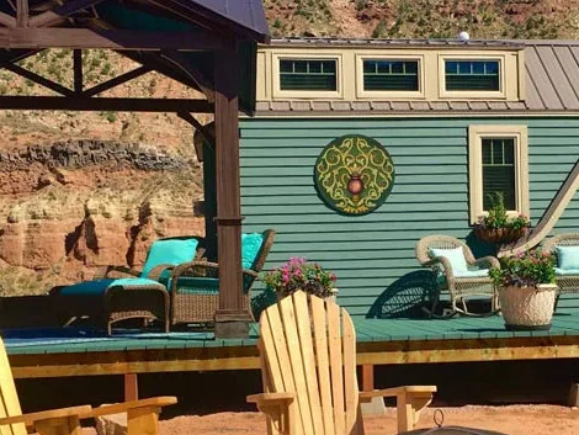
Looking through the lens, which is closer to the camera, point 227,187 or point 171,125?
point 227,187

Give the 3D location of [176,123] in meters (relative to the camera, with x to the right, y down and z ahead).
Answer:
(-4.42, -3.69, 41.49)

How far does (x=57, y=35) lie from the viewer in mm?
8382

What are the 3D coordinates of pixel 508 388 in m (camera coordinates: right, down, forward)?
(2.10, 1.65, 9.56)

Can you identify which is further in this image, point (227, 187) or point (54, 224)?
point (54, 224)

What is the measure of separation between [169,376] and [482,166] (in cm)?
430

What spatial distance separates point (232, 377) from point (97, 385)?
50.0 inches

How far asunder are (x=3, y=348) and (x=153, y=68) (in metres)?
5.29

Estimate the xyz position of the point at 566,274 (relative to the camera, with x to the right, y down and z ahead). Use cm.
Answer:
(298, 60, 1071)

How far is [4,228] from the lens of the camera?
29810 millimetres

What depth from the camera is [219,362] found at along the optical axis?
27.3 ft

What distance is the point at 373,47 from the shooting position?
11760 millimetres

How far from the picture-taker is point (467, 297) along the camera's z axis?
1111 cm

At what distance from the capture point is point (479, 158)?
11.6 metres

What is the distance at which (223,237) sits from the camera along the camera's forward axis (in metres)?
8.58

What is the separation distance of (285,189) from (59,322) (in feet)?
9.33

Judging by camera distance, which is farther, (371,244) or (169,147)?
(169,147)

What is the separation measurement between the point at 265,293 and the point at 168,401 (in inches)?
239

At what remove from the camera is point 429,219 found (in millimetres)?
11456

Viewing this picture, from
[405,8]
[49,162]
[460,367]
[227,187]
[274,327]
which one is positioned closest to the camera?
[274,327]

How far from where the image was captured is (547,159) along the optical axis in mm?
11632

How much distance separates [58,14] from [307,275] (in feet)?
10.1

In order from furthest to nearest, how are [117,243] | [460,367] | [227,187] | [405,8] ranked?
[405,8], [117,243], [460,367], [227,187]
